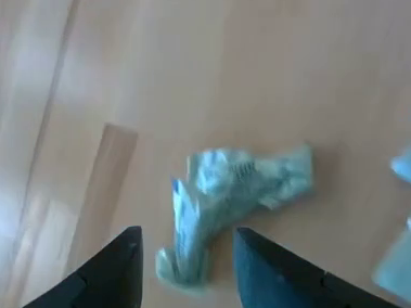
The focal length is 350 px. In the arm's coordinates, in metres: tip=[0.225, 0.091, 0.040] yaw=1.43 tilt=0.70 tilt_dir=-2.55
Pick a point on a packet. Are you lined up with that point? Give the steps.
Packet: at (236, 195)
Spot straight below the gripper: (233, 239)
Error right in the image ~ 0.004 m
Error up in the image ~ 0.018 m
Image right, in the arm's axes = (cos(yaw), sin(yaw)) = (cos(1.43), sin(1.43)) = (0.140, 0.990)
Image up, in the arm's axes = (-sin(yaw), cos(yaw)) = (-0.990, 0.140)
Move = error right * image right + error up * image up = 0.004 * (0.140, 0.990) + 0.018 * (-0.990, 0.140) = (-0.017, 0.006) m
Goal = tip + move = (0.225, 0.091) + (-0.017, 0.006) = (0.208, 0.097) m
Distance to move = sqrt((-0.017)**2 + 0.006**2) = 0.018 m
Lined up (within 0.02 m)? 0.018 < 0.02, so yes
